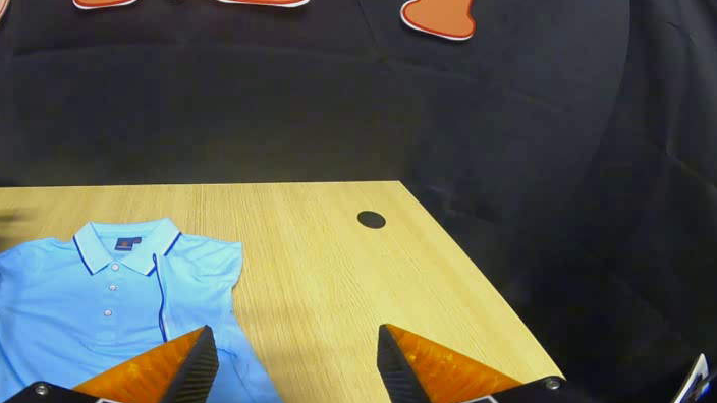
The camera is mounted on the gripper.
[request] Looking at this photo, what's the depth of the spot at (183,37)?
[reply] It's 14.5 in away.
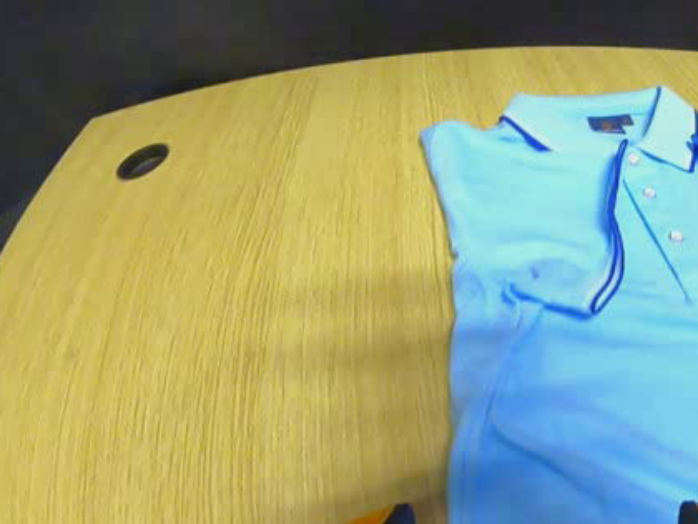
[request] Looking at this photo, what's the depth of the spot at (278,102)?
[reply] It's 20.7 in away.
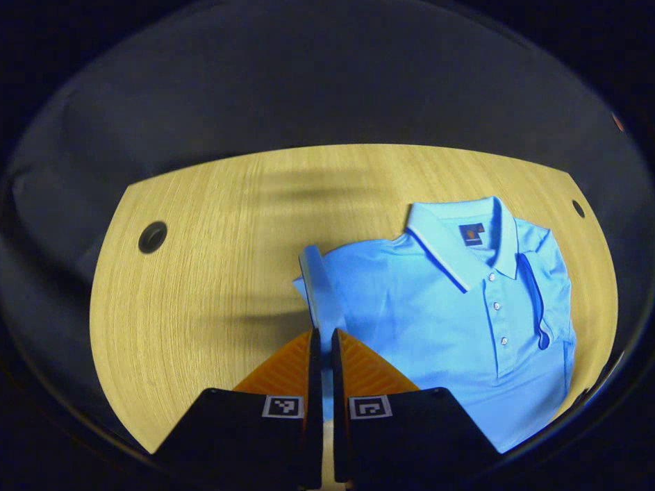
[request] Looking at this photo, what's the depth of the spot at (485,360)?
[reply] It's 6.3 in away.
